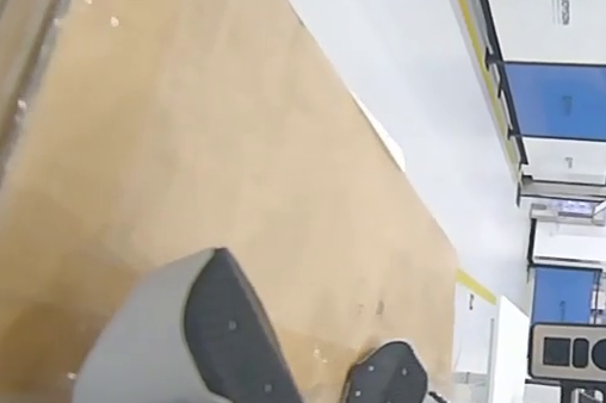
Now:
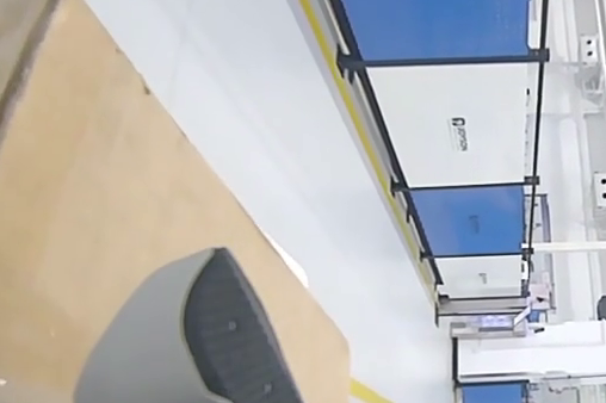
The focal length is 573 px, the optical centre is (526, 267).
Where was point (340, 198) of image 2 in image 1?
[432, 67]
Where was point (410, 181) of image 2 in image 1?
[505, 53]
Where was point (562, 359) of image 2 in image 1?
out of view
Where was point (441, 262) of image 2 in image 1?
[528, 142]
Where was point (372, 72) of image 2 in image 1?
out of view
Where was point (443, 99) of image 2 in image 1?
out of view
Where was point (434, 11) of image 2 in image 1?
out of view
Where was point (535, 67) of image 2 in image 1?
out of view
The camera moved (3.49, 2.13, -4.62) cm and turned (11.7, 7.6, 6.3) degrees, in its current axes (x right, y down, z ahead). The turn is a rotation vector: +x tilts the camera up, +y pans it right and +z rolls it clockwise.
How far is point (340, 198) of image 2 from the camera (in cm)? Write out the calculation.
Same point in image 1: (432, 67)
Lens distortion: small
Corrected for the turn = (432, 67) rotated by (-11.7, -7.6, -6.3) degrees = (343, 202)
Disparity in y = 202 - 198 = 4 px, too small to triangulate
Depth: about 311.3 cm
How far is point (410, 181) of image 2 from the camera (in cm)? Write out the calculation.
Same point in image 1: (505, 53)
Lens distortion: small
Corrected for the turn = (505, 53) rotated by (-11.7, -7.6, -6.3) degrees = (415, 184)
Disparity in x = 415 - 410 = 5 px, too small to triangulate
Depth: about 421.8 cm
